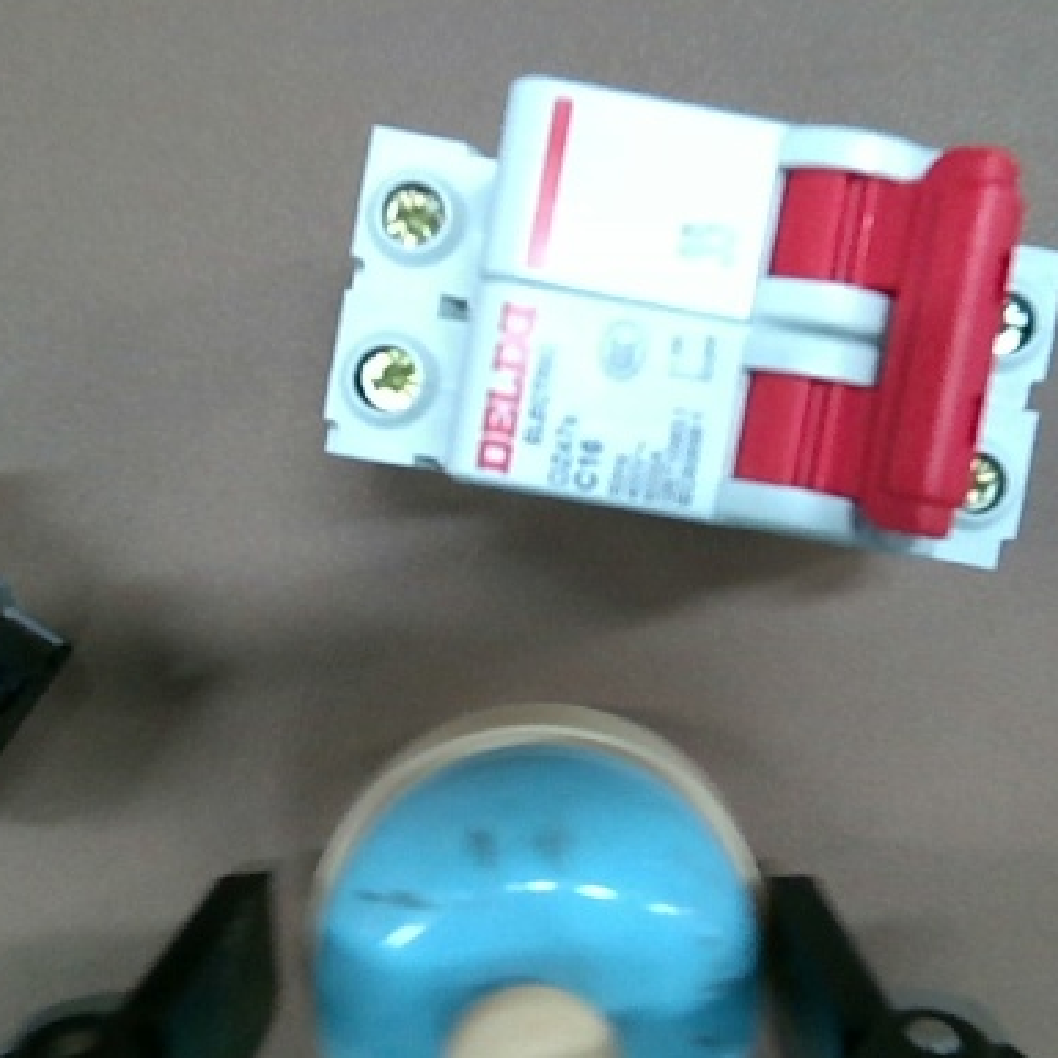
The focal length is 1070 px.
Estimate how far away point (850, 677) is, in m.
0.157
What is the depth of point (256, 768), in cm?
15.6
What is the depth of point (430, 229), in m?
0.112
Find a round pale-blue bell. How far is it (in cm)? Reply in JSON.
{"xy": [531, 941], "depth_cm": 12.1}
